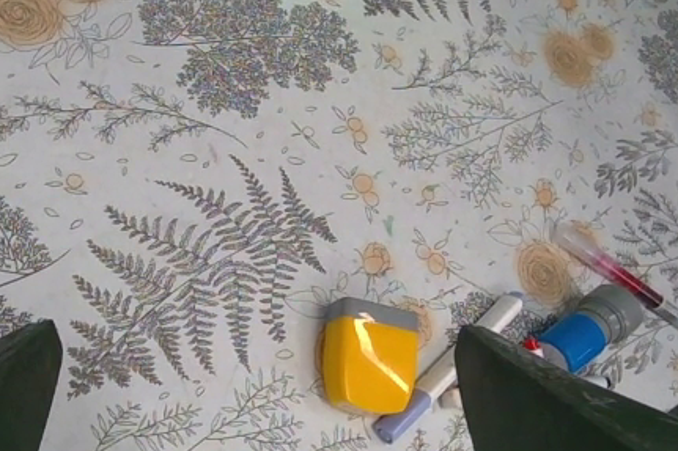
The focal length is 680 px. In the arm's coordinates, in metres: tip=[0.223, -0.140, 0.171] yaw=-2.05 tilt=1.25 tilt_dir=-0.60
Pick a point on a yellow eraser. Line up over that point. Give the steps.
Yellow eraser: at (370, 351)
Spot straight below the gripper: (121, 420)
Offset right in the image ~ 0.110 m
Offset up in the image ~ 0.035 m
Image right, in the arm's axes = (cos(yaw), sin(yaw)) = (cos(-2.05), sin(-2.05)) = (-0.461, -0.887)
Image up, in the arm's axes = (-sin(yaw), cos(yaw)) = (0.887, -0.461)
Move = offset right * image right + offset up * image up = 0.110 * (-0.461, -0.887) + 0.035 * (0.887, -0.461) = (-0.020, -0.114) m
Goal = tip + move = (0.223, -0.140) + (-0.020, -0.114) = (0.203, -0.254) m
Distance to move = sqrt((-0.020)**2 + (-0.114)**2) = 0.116 m
Lined up before the move (within 0.02 m)? 0.116 >= 0.02, so no
